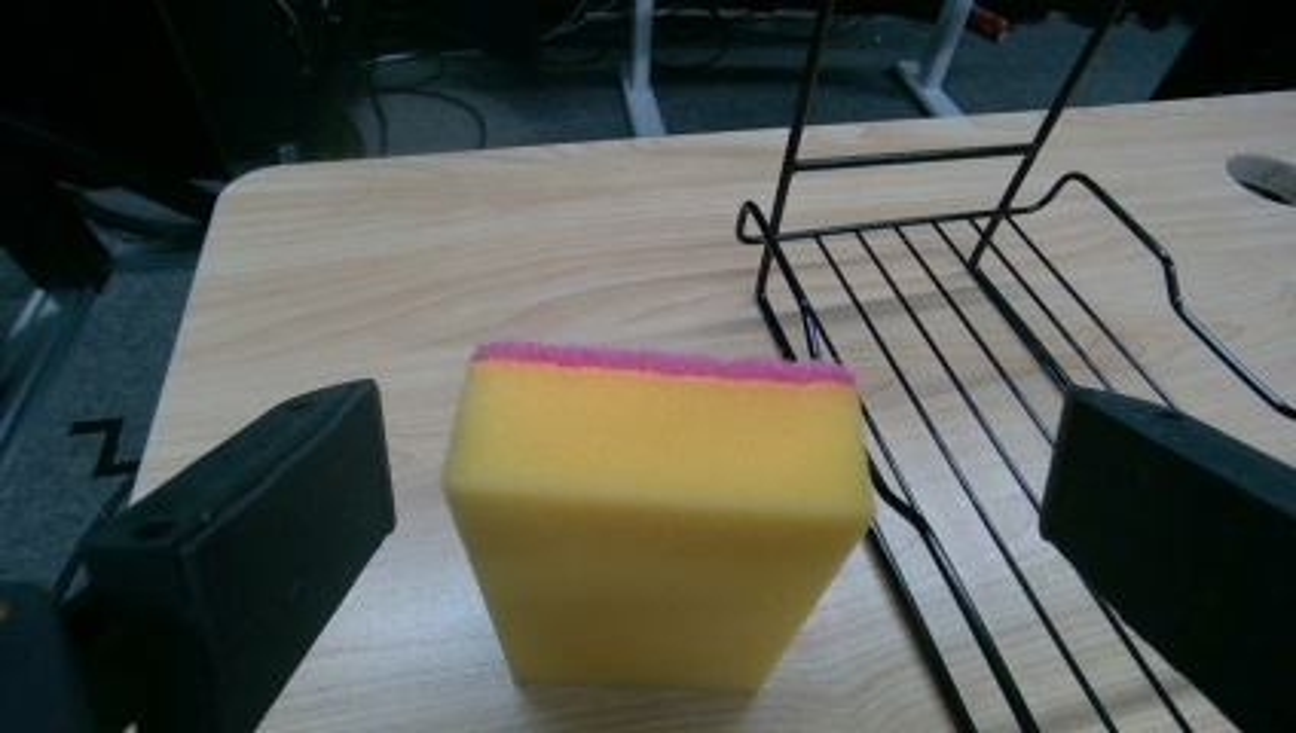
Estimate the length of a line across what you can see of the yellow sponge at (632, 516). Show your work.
Physical size ≈ 6.6 cm
Opposite edges: (452, 509), (867, 526)
Size in pixels = √((867 − 452)² + (526 − 509)²) = 415 px
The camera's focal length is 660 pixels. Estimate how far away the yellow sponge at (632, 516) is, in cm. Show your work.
Depth = focal length × physical size ÷ size in pixels = 660 × 6.6 ÷ 415 = 10.5 cm
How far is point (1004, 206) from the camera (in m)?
0.278
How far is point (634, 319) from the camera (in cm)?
27.2
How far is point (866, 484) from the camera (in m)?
0.108
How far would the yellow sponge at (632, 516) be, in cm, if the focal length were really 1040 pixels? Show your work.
Depth = focal length × physical size ÷ size in pixels = 1040 × 6.6 ÷ 415 = 16.5 cm
